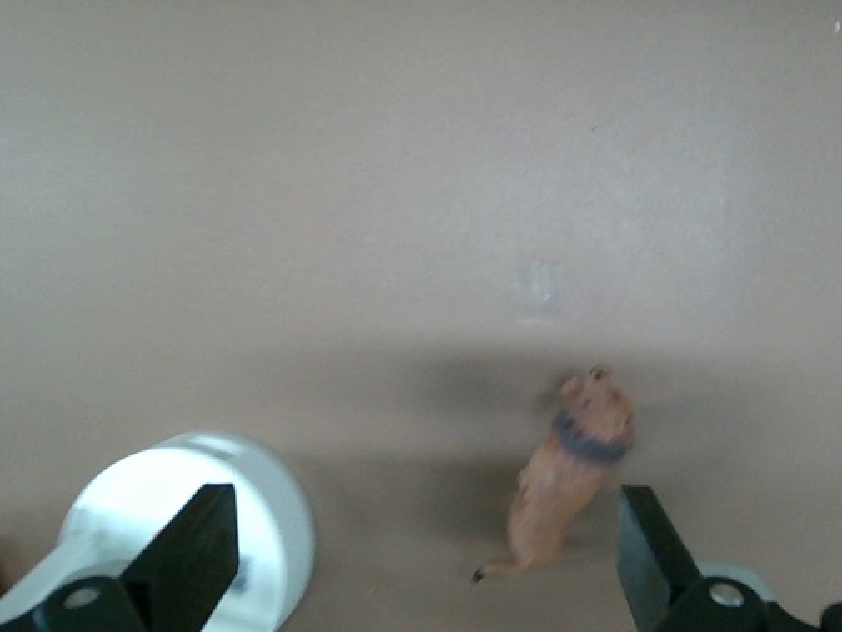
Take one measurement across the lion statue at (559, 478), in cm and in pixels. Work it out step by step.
Actual size ≈ 3.2 cm
Endpoints: (527, 463), (593, 494)
Size in the image = √((593 − 527)² + (494 − 463)²) = 73 px
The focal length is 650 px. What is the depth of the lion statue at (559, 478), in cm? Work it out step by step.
Depth = focal length × actual size ÷ size in the image = 650 × 3.2 ÷ 73 = 28.5 cm
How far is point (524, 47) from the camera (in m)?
0.327
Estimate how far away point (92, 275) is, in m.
0.357
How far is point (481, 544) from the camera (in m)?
0.326
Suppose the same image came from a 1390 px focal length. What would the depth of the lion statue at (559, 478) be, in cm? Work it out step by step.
Depth = focal length × actual size ÷ size in the image = 1390 × 3.2 ÷ 73 = 60.9 cm
